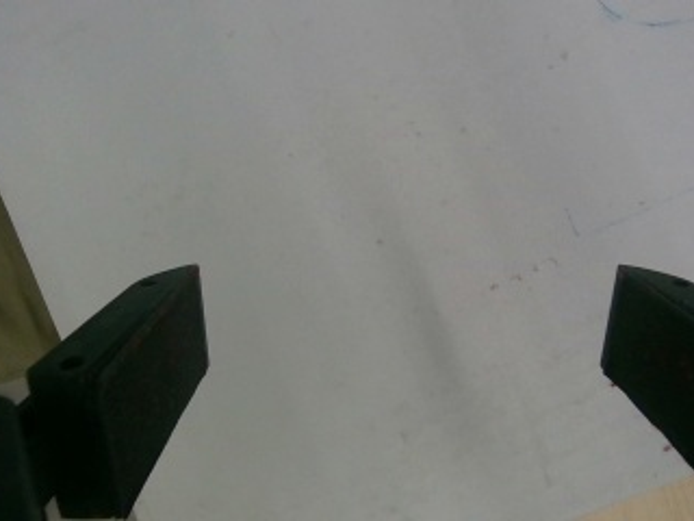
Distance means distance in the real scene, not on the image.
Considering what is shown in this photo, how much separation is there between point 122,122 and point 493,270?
0.193 metres

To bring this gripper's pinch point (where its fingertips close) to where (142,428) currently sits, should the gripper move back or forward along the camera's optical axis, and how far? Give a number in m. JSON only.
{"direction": "back", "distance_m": 0.039}

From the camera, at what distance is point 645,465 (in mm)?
214

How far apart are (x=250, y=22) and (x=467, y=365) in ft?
0.635

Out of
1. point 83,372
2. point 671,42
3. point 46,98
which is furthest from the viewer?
point 46,98

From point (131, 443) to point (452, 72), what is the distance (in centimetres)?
20.5

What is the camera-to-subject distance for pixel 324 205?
22.5 cm

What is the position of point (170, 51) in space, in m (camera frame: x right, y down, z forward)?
(-0.086, -0.102, 0.230)

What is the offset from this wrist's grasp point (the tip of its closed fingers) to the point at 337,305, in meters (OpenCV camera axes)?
(-0.016, 0.015, 0.114)

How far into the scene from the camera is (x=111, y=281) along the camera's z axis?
0.774 feet

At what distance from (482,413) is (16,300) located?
330 millimetres

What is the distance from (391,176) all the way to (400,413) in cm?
11.2

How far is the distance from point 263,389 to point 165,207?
0.101 m

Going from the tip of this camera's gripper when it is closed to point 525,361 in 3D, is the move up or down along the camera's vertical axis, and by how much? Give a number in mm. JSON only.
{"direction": "down", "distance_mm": 41}

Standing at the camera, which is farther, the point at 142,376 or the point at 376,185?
the point at 376,185

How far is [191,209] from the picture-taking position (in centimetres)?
23.1

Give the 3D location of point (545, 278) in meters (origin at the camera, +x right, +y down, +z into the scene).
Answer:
(0.093, 0.009, 0.217)

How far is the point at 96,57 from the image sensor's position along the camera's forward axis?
0.766 ft

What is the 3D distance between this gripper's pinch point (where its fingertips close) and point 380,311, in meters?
0.114

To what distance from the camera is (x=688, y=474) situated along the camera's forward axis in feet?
0.697

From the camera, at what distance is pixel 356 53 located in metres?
0.222

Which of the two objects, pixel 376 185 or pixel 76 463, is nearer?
pixel 76 463

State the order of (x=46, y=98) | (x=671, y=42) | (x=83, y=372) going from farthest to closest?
(x=46, y=98) > (x=671, y=42) > (x=83, y=372)

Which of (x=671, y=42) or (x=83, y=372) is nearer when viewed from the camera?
(x=83, y=372)

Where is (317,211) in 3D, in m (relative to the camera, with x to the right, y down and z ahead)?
(-0.014, -0.023, 0.226)

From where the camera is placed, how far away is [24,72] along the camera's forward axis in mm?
237

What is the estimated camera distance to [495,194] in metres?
0.218
